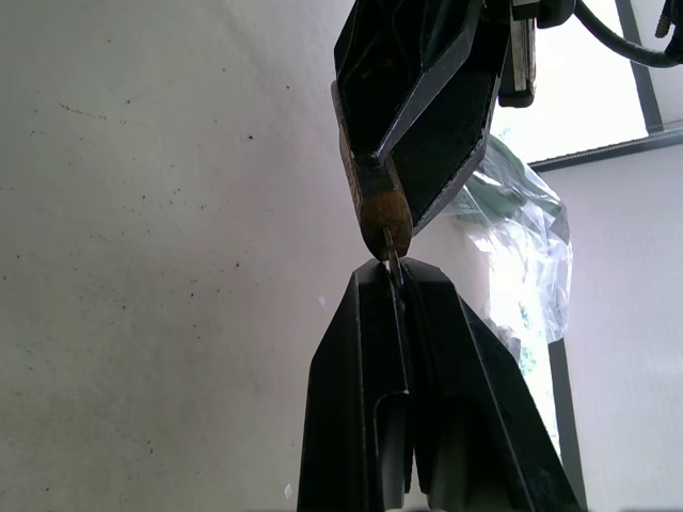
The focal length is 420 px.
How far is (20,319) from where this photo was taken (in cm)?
10.7

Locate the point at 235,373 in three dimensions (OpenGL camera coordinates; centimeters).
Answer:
(-4.2, -4.8, -17.2)

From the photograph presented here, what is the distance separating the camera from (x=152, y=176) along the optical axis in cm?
15.0

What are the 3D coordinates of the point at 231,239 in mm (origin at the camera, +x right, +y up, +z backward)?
(-46, 7, -181)

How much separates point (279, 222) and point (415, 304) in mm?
148

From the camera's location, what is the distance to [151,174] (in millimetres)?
150

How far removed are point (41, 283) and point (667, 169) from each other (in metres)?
0.957

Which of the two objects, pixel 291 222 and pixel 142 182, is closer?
pixel 142 182

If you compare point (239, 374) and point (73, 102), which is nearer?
point (73, 102)

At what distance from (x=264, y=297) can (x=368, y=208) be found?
0.121 metres

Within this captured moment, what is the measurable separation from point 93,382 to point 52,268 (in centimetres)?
3.5

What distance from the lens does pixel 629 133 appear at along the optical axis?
2.678 feet

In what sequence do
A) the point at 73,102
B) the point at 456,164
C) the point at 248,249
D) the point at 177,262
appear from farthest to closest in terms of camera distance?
the point at 248,249 > the point at 177,262 > the point at 73,102 > the point at 456,164

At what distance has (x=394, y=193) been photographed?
83 mm

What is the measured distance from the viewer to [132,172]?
0.470 feet

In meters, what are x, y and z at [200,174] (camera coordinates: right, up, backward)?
(-0.056, 0.033, -0.170)

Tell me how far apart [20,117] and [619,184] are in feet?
3.050

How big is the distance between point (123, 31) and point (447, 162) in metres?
0.126

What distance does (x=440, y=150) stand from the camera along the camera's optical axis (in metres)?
0.107

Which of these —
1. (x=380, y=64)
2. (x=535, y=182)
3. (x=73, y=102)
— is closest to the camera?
(x=380, y=64)

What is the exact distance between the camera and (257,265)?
19.4 cm

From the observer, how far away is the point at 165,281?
148 mm

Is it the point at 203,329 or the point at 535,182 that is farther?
the point at 535,182
